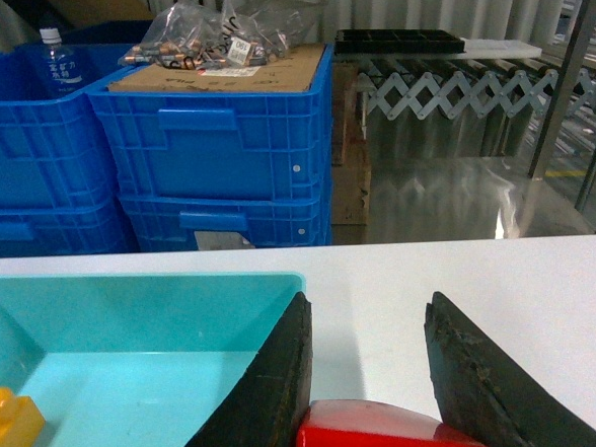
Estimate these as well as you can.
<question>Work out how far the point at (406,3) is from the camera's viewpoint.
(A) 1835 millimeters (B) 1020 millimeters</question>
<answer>A</answer>
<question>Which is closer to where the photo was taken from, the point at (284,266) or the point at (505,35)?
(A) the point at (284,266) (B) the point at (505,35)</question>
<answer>A</answer>
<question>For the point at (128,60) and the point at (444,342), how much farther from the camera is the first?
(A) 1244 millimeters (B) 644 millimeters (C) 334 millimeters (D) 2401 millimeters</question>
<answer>B</answer>
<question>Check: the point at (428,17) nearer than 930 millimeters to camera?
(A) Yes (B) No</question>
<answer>B</answer>
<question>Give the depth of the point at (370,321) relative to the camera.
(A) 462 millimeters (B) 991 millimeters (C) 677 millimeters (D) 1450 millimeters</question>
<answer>A</answer>
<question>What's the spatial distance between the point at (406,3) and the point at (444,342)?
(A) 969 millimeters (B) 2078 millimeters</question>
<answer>B</answer>
